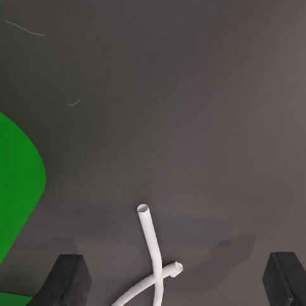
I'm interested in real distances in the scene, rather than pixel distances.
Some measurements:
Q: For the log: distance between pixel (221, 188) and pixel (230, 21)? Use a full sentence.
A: In the real scene, pixel (221, 188) and pixel (230, 21) are separated by 0.072 meters, point to point.
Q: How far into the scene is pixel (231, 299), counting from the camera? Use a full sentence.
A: Pixel (231, 299) sits 0.180 meters from the camera.
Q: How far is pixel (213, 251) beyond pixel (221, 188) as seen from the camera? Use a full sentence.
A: Along the optical axis, pixel (213, 251) is offset behind pixel (221, 188) by 0.030 meters.
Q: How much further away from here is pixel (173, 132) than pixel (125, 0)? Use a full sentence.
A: Taking pixel (125, 0) as the reference, pixel (173, 132) is farther away by 0.025 meters.
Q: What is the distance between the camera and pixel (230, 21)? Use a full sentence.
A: The distance from the camera to pixel (230, 21) is 0.075 meters.
